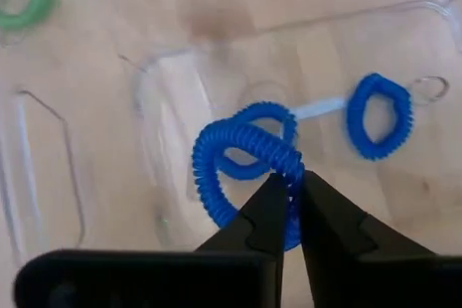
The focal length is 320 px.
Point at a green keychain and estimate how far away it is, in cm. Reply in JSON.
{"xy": [35, 13], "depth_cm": 22.0}
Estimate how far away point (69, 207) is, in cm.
21.7
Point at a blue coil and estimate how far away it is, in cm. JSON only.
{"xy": [375, 84], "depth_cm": 20.6}
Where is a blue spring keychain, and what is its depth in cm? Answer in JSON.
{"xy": [231, 132], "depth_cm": 11.0}
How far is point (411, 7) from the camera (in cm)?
22.5
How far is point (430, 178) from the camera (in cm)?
21.9
